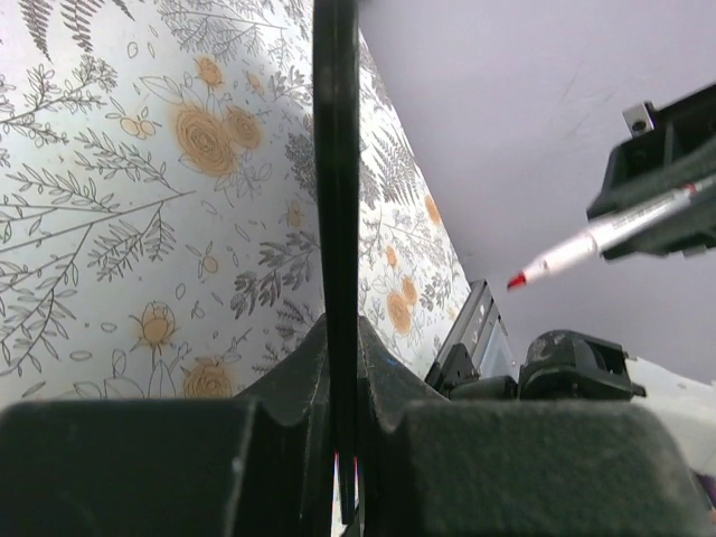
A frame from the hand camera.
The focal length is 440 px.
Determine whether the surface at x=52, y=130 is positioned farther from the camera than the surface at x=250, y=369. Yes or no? no
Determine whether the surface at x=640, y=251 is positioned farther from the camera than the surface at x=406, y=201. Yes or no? no
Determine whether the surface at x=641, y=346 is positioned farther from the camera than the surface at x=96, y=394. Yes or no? yes
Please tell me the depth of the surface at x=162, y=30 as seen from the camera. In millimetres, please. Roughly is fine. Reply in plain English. The range from the camera to the surface at x=162, y=30 is 252 mm.
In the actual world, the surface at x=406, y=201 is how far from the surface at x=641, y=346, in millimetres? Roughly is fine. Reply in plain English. Going straight from the surface at x=406, y=201 to the surface at x=641, y=346 covers 393 mm.
